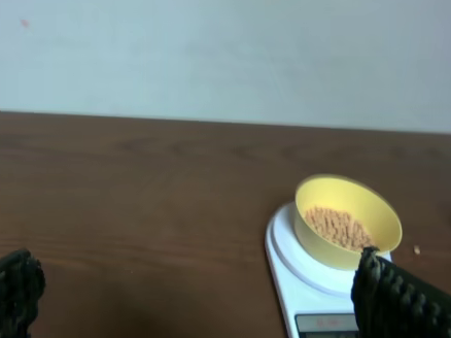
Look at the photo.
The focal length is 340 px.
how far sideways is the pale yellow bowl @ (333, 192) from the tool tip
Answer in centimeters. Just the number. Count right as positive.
17.0
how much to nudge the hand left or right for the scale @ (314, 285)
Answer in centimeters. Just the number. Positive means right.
12.3
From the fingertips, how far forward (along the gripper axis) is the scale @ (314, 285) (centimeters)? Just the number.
19.1
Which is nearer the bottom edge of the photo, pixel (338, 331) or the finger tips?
pixel (338, 331)
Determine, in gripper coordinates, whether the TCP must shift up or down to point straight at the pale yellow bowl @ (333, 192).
down
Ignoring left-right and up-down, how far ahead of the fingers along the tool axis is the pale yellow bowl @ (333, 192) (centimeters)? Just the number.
29.7
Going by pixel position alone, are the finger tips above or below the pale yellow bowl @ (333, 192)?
below
